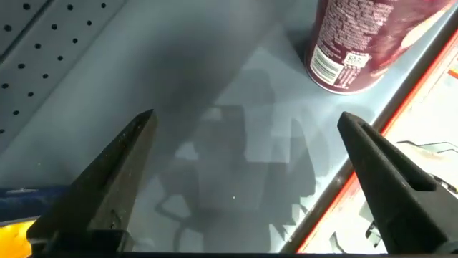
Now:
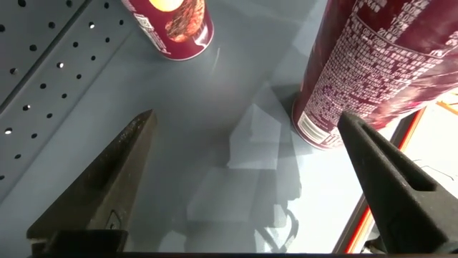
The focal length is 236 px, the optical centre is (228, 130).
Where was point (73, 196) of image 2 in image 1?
on the gripper
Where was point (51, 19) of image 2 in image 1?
out of view
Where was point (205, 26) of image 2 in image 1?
out of view
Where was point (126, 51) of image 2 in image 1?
out of view
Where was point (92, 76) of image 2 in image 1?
out of view
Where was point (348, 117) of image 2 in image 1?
on the gripper
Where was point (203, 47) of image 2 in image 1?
out of view
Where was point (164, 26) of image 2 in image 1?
out of view
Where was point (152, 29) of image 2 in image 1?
out of view
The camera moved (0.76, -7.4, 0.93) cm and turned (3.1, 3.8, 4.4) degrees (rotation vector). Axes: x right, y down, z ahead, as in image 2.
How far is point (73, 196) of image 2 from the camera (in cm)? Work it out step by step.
Same point in image 1: it moves with the camera, so can't triangulate
Depth by eye ≈ 7.4 cm
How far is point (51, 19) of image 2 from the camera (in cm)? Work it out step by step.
Same point in image 1: out of view, so can't triangulate
Depth by eye ≈ 19.3 cm
